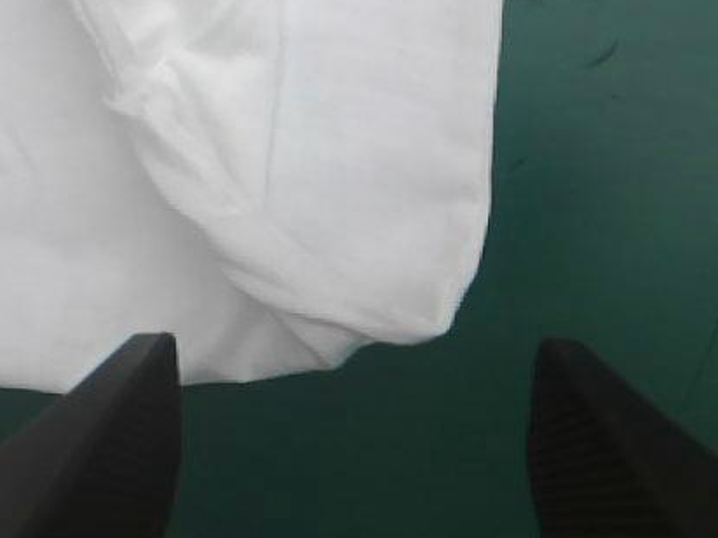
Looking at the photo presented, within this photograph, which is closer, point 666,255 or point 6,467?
point 6,467

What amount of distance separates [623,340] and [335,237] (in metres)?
0.072

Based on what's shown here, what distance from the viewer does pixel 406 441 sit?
22.0 cm

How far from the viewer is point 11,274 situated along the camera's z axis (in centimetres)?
21.1

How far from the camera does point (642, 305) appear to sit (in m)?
0.206

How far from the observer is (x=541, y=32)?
19.1 centimetres

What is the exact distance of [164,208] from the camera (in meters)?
0.206

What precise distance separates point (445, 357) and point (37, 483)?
0.459 ft

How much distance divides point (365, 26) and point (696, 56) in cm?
7.4

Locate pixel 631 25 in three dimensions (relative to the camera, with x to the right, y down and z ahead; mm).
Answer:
(61, -55, 190)

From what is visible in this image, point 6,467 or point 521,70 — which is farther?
point 521,70

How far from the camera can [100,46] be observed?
0.614 feet

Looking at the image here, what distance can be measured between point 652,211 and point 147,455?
136 millimetres

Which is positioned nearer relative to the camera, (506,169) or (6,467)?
(6,467)

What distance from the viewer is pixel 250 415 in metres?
0.221

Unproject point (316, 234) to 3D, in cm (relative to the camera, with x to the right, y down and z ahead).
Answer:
(-1.0, -0.8, 20.4)

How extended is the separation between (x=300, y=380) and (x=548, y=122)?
87mm

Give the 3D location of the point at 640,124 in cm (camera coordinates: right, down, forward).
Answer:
(6.4, -3.3, 19.5)

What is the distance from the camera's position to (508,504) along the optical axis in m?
0.222

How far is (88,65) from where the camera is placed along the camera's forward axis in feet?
0.642

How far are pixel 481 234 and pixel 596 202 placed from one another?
0.027 metres
